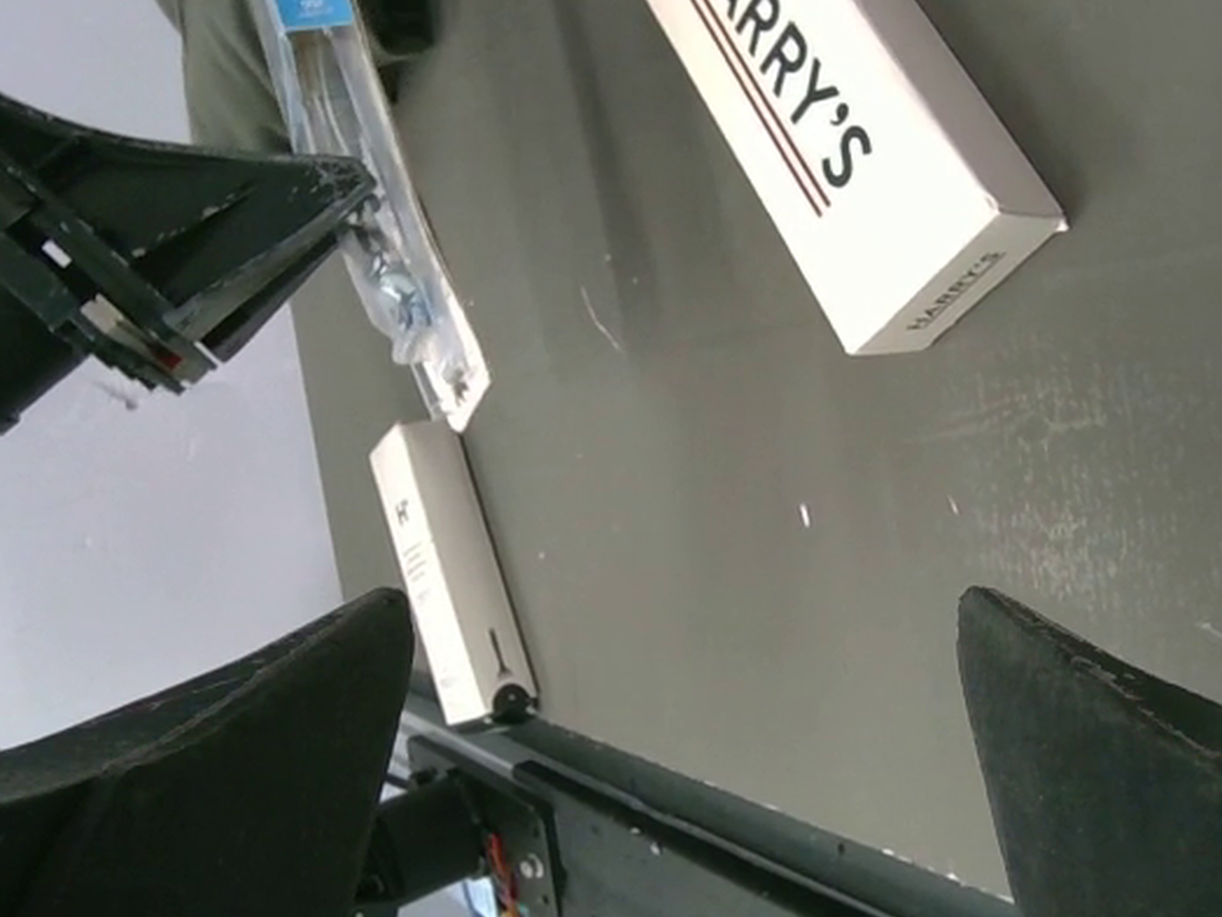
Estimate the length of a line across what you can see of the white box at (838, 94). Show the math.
True size ≈ 6.2 cm
Endpoints: (734, 154), (939, 37)
Apparent size = √((939 - 734)² + (154 - 37)²) = 236 px
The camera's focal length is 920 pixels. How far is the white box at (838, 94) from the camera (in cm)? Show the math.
Distance from the camera = focal length · true size / apparent size = 920 · 6.2 / 236 = 24.2 cm
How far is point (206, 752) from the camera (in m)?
0.086
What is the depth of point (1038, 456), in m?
0.244
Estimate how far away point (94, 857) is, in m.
0.070
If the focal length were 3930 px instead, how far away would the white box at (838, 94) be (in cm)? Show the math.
Distance from the camera = focal length · true size / apparent size = 3930 · 6.2 / 236 = 103.2 cm
